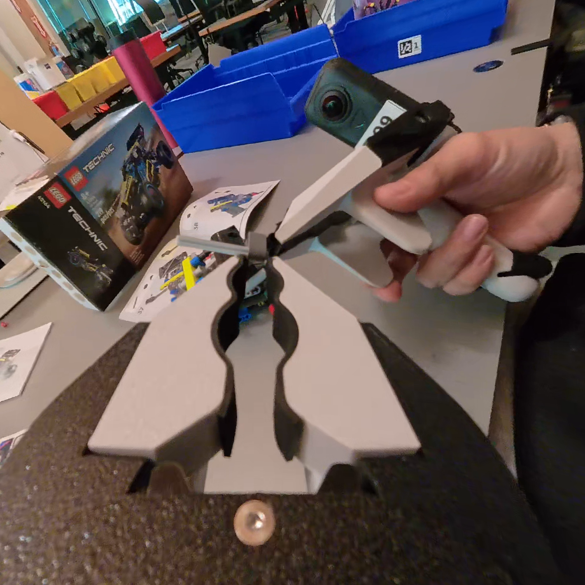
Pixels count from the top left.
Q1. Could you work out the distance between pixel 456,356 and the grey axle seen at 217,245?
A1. 6.7 inches

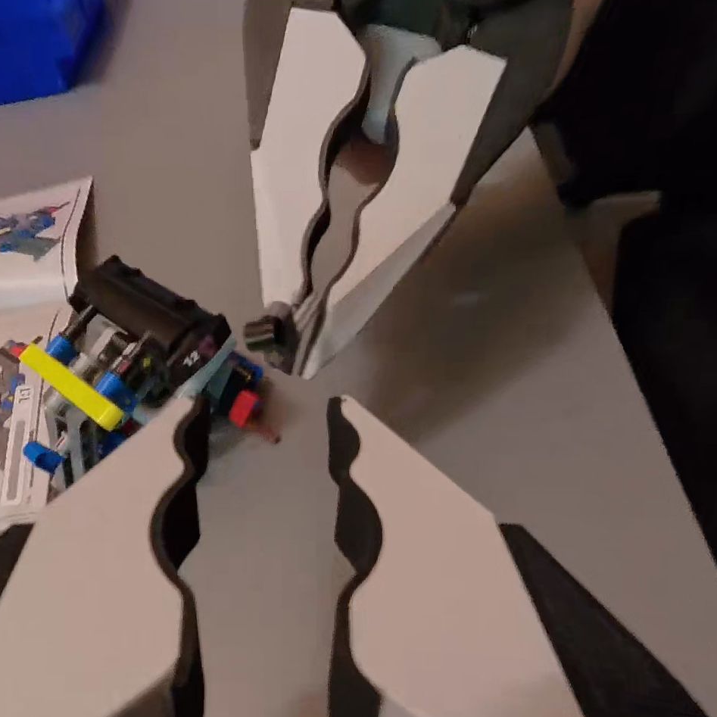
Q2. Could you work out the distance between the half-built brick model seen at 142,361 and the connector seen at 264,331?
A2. 3.5 inches

